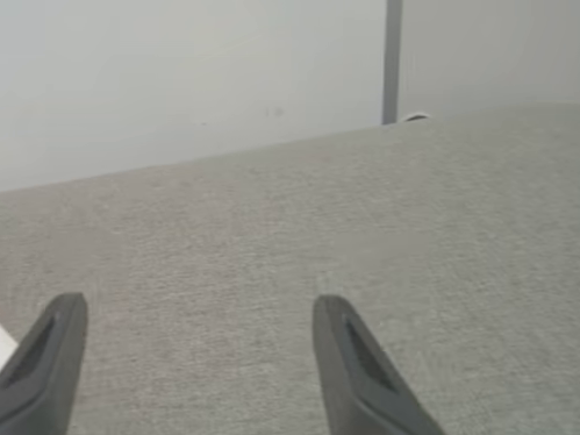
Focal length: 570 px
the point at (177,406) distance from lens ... 19.0 cm
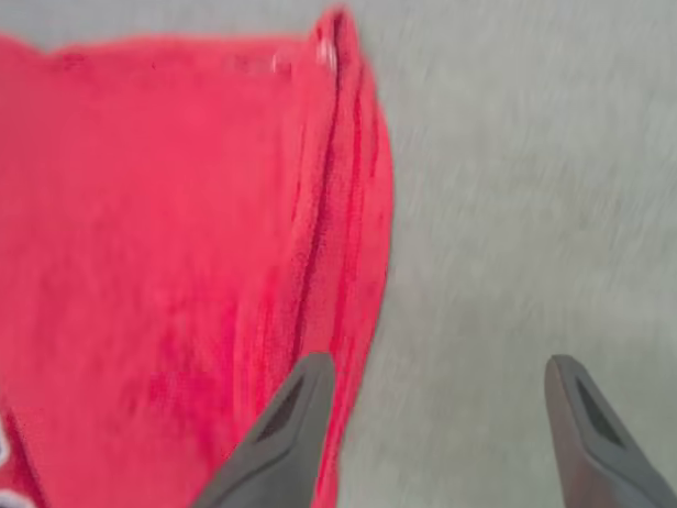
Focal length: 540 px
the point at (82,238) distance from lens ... 21.9 cm
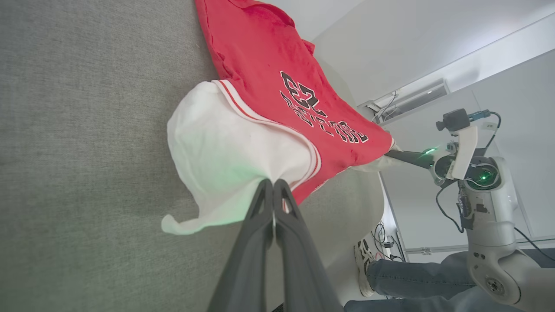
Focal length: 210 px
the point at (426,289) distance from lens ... 79.1 cm
